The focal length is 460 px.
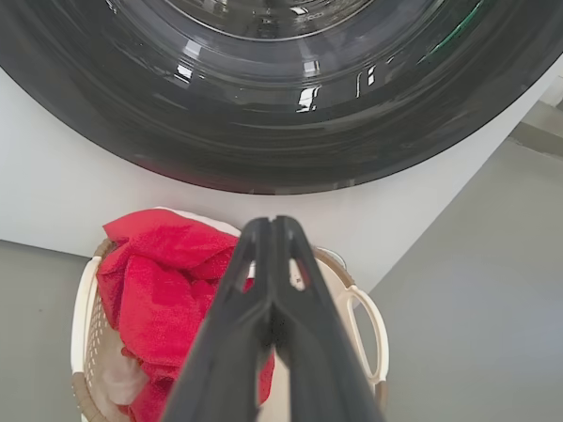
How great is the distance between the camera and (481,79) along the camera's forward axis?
0.355 m

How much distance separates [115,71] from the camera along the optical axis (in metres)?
0.347

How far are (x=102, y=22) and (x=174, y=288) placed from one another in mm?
237

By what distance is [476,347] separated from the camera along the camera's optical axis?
28.34 inches

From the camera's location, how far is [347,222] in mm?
525

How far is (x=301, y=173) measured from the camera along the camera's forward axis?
415mm

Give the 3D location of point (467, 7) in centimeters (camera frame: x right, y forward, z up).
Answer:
(14.0, 32.6, 15.1)

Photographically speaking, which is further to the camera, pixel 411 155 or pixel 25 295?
pixel 25 295

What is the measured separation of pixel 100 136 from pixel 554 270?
0.919 metres

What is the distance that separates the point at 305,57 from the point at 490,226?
2.379 feet

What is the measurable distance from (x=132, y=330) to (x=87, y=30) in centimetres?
25.1

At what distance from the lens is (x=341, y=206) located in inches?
19.92

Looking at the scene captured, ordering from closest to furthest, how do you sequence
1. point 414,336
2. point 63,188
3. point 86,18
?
point 86,18, point 63,188, point 414,336

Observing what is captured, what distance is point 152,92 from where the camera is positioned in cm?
36.3

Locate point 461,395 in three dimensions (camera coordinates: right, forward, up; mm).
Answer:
(243, 647, -247)

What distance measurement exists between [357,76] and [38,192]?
34.7 cm

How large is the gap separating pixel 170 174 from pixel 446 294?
1.784ft

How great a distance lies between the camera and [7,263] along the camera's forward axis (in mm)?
529

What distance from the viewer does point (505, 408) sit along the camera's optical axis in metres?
0.659

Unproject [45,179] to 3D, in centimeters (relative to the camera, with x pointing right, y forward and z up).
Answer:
(-24.0, 46.0, 3.2)

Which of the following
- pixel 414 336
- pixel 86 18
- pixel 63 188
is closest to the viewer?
pixel 86 18

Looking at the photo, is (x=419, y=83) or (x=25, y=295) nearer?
(x=419, y=83)
